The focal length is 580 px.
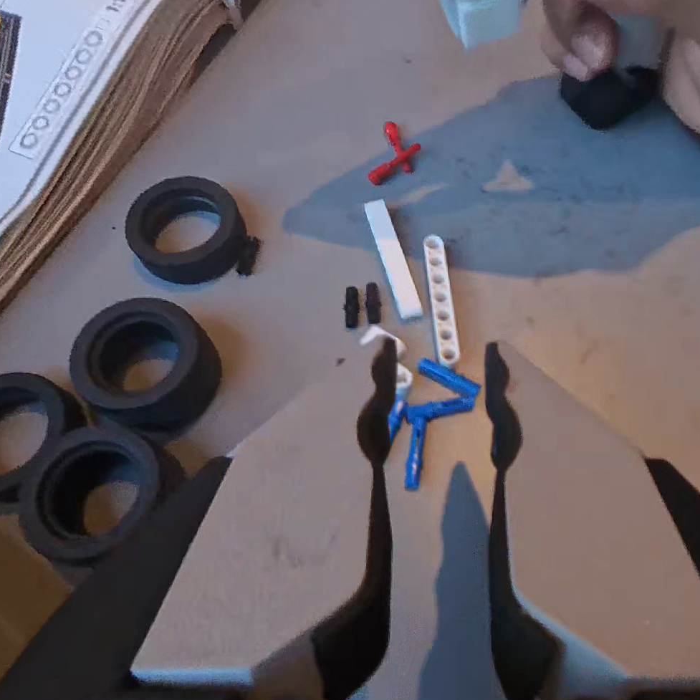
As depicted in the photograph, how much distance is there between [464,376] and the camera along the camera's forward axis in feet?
0.666

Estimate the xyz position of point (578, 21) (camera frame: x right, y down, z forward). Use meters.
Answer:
(0.084, -0.115, 0.204)

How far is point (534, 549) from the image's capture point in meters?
0.073

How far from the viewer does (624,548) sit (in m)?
0.071

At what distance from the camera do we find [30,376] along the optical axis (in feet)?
0.710

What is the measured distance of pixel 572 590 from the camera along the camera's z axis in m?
0.067

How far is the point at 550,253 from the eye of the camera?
22.6 centimetres

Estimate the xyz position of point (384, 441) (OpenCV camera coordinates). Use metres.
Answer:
(0.008, 0.019, 0.112)

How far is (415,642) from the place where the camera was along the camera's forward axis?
6.67 inches

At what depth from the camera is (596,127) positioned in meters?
0.248

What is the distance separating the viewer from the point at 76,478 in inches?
7.89

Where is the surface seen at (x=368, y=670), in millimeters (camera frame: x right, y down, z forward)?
(3, 43, 73)
